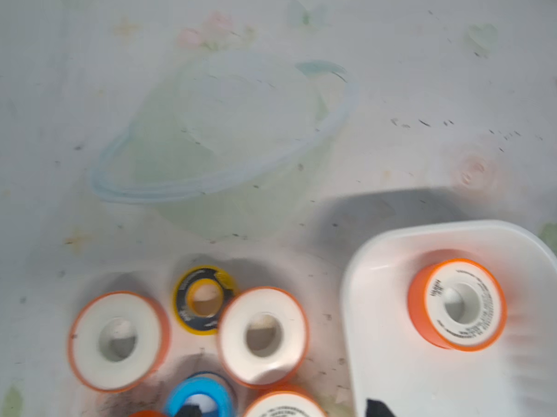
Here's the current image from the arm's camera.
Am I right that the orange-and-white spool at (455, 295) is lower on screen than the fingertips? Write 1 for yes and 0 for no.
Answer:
0
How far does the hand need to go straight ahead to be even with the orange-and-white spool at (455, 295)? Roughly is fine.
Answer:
137 mm
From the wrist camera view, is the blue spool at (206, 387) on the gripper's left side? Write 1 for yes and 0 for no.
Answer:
1
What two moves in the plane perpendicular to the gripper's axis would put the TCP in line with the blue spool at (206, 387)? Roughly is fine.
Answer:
left 58 mm, down 121 mm
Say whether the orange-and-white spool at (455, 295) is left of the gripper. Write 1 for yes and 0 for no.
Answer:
0
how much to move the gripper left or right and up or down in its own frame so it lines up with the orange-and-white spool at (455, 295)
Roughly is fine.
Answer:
right 139 mm, down 67 mm
